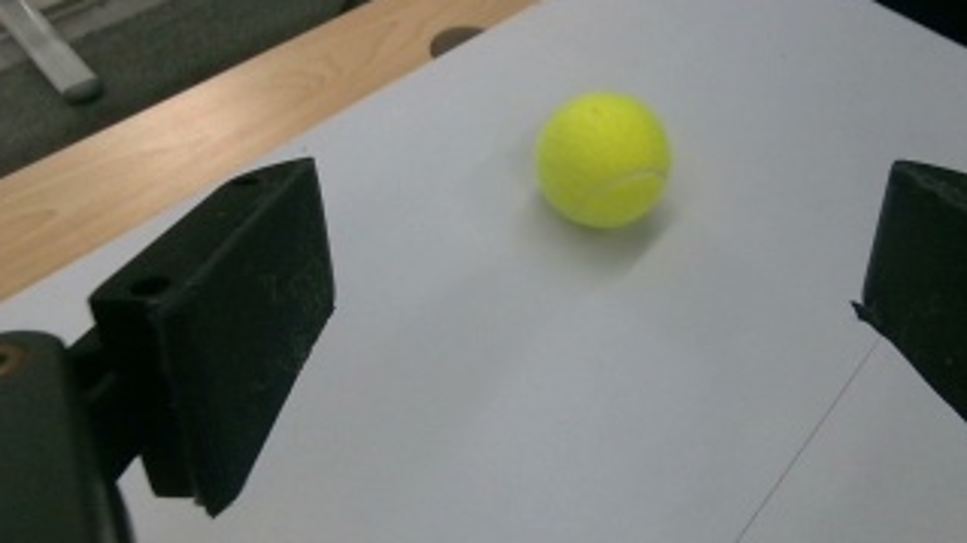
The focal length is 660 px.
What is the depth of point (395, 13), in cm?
47.4
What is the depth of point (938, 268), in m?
0.086
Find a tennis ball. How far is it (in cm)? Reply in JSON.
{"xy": [604, 144], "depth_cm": 30.0}
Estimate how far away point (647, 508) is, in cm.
26.2
